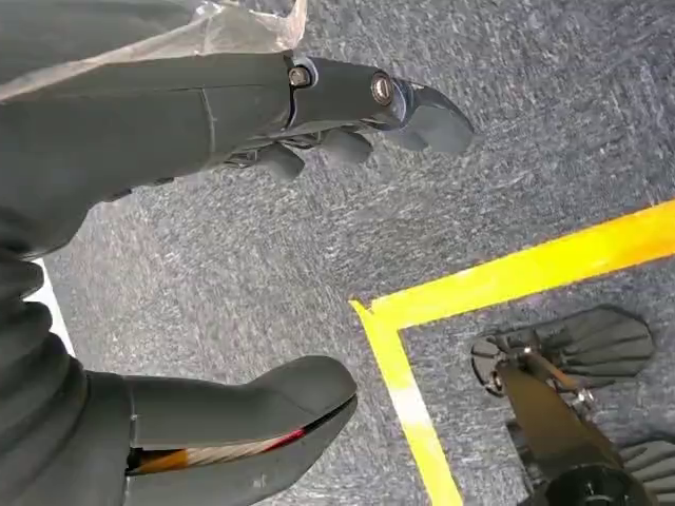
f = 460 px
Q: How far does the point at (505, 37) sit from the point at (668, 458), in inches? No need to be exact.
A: 24 inches
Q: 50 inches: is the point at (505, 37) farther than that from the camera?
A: no
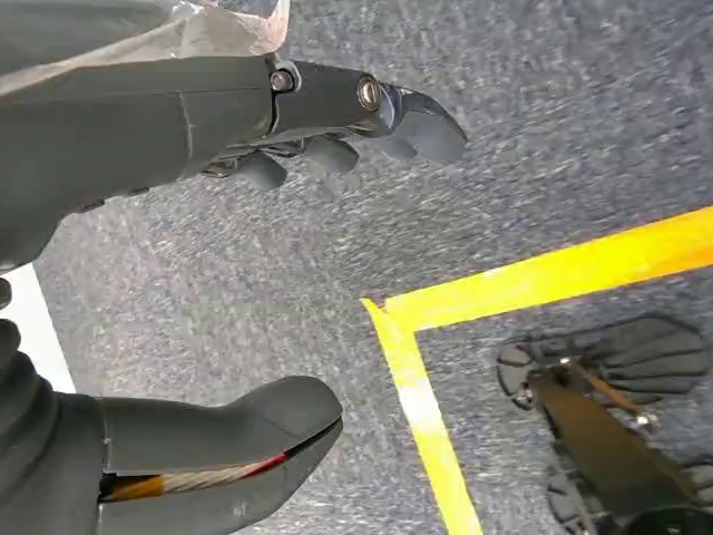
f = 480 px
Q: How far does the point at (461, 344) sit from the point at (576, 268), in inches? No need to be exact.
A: 8 inches
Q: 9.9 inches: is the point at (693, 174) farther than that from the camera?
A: yes
